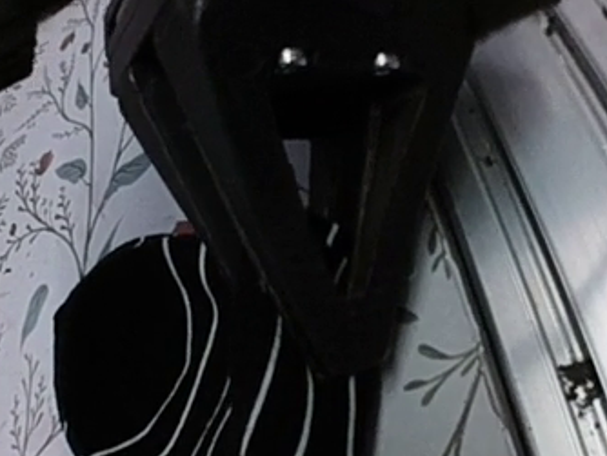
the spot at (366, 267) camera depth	12.4 centimetres.
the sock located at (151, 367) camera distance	16.9 centimetres.
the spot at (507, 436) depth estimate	11.9 centimetres.
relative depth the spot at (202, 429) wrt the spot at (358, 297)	3.0 centimetres.
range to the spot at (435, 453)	12.5 centimetres.
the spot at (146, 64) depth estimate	13.6 centimetres.
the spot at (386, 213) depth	12.3 centimetres.
